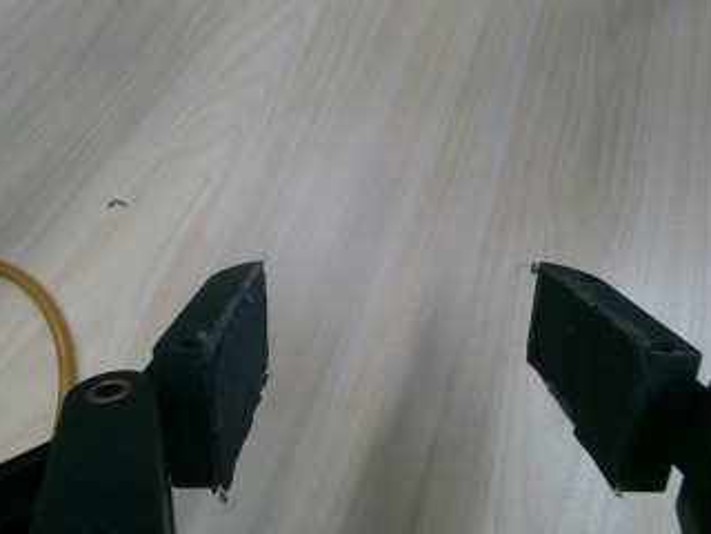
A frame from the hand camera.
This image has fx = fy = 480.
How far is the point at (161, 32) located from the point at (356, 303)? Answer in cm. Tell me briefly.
The distance separating the point at (161, 32) and the point at (356, 303) is roughly 20.7 centimeters.
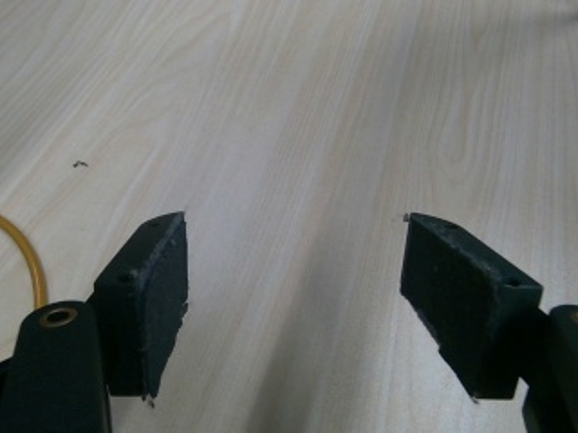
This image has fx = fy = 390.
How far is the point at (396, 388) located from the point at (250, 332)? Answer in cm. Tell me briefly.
The distance separating the point at (396, 388) and the point at (250, 332) is roughly 6.2 centimeters.
